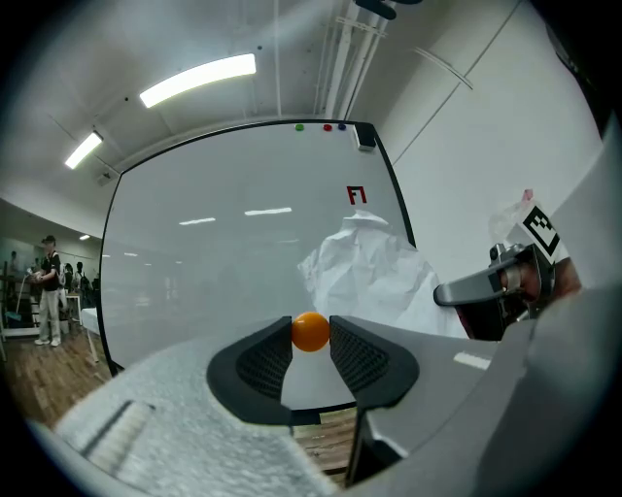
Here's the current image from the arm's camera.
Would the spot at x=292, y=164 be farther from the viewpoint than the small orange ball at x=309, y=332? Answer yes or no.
yes
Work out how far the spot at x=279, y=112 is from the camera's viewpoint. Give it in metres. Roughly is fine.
~1.36 m
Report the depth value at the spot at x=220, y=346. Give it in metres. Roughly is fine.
~0.29 m
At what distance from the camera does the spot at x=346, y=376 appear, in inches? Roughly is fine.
~3 in
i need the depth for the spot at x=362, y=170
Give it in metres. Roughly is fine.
~0.40 m
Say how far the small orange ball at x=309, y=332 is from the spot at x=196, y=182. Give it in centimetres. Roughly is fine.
~52 cm
